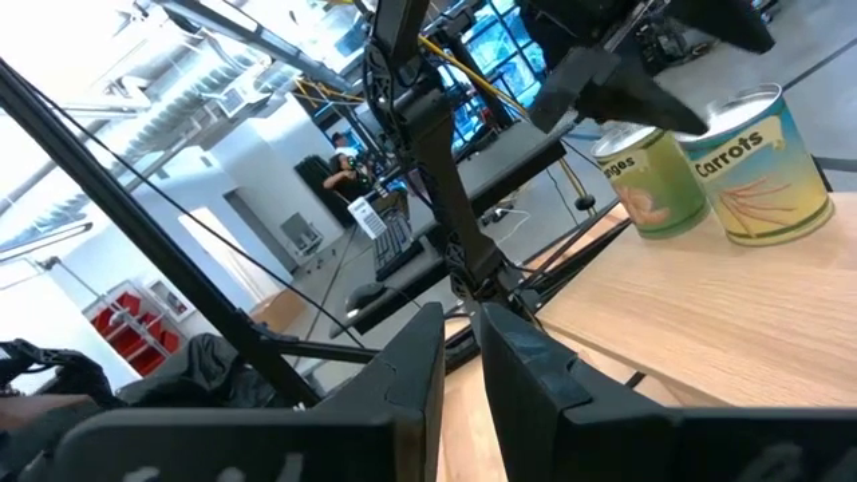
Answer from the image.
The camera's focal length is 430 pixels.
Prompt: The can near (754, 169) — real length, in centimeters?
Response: It's 11.1 cm long.

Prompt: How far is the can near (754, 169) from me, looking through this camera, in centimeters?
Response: Maybe 29.5 cm.

